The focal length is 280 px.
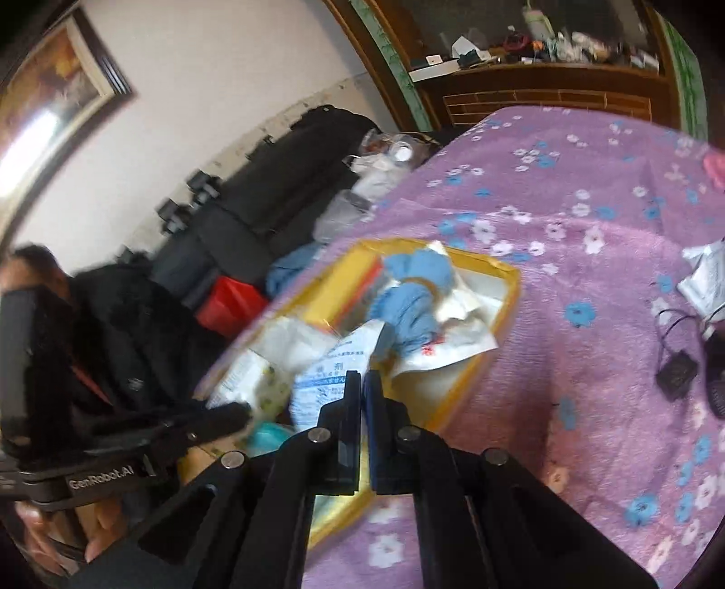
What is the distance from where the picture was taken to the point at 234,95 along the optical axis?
3.247 ft

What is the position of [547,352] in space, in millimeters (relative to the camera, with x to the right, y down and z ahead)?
(134, 35, 166)

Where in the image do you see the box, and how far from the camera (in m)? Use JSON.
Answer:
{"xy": [512, 295], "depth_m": 0.168}

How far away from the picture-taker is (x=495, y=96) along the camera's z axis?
833 mm

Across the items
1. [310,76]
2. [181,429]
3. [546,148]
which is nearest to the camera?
[181,429]

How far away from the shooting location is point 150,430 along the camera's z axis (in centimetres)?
9.4

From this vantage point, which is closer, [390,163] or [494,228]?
[494,228]

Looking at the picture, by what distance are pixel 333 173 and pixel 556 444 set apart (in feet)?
4.050

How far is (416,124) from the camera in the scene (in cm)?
142.5

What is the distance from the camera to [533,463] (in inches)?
4.93

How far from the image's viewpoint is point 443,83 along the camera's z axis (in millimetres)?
966

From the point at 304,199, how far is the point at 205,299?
1.912ft

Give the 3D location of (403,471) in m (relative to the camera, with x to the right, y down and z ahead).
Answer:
(0.012, 0.048, 0.069)

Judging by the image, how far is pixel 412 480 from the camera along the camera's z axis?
0.216ft

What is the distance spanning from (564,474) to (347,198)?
38.90 inches

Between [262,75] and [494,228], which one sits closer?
[494,228]

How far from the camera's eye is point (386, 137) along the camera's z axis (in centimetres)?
104.5

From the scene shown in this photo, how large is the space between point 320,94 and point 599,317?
66.31 inches
